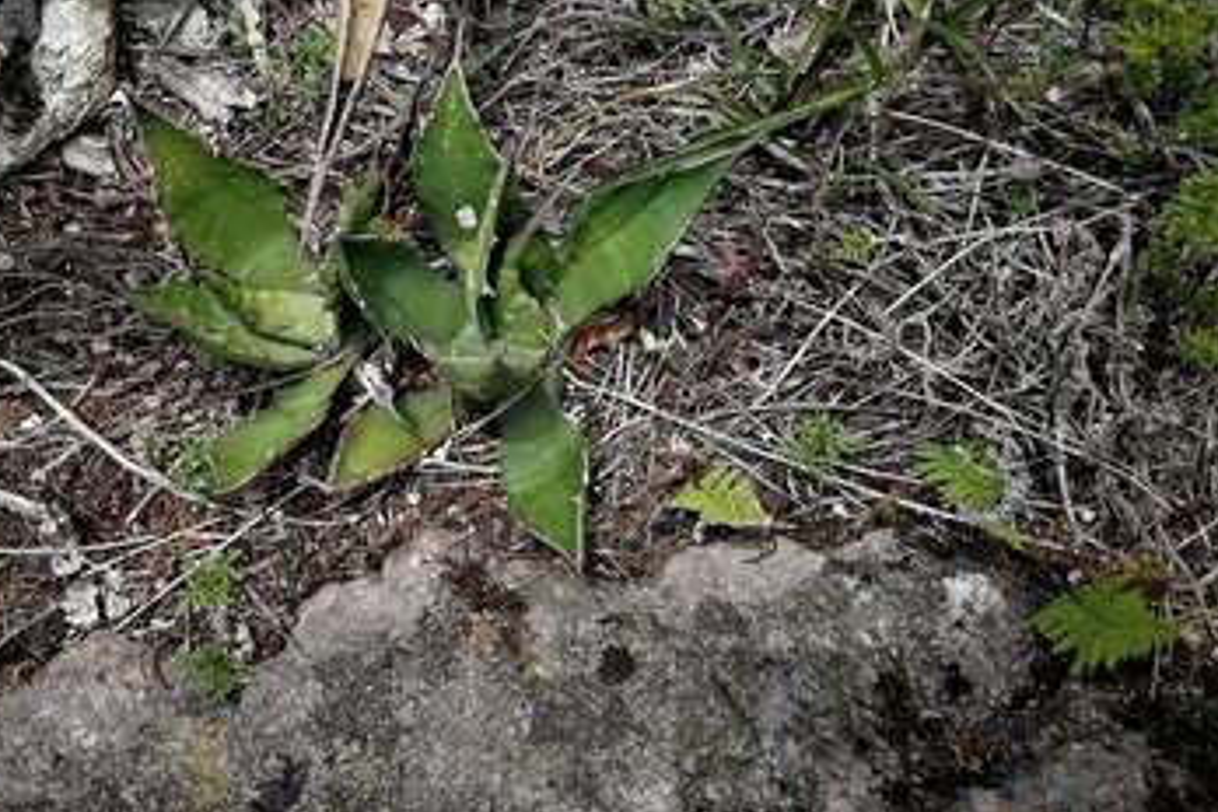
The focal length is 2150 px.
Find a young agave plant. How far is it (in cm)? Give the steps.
Location: (421, 302)
Edges: (155, 316), (848, 92)
Apparent span = sqrt((848 - 155)^2 + (316 - 92)^2) = 728 px
Physical span ≈ 30.9 cm
Distance = focal length * physical span / apparent span = 2150 * 30.9 / 728 = 91.3 cm
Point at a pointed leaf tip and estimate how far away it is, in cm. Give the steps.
Location: (460, 180)
Edges: (449, 75), (474, 295)
Apparent span = sqrt((474 - 449)^2 + (295 - 75)^2) = 221 px
Physical span ≈ 9.6 cm
Distance = focal length * physical span / apparent span = 2150 * 9.6 / 221 = 93.4 cm
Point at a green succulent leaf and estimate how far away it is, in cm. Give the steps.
Location: (652, 215)
Edges: (554, 295), (859, 89)
Apparent span = sqrt((859 - 554)^2 + (295 - 89)^2) = 368 px
Physical span ≈ 15.4 cm
Distance = focal length * physical span / apparent span = 2150 * 15.4 / 368 = 90.0 cm
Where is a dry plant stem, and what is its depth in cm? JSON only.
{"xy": [99, 439], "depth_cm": 92.5}
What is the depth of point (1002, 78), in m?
0.97
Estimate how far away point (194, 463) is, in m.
0.91
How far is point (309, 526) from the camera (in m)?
0.90
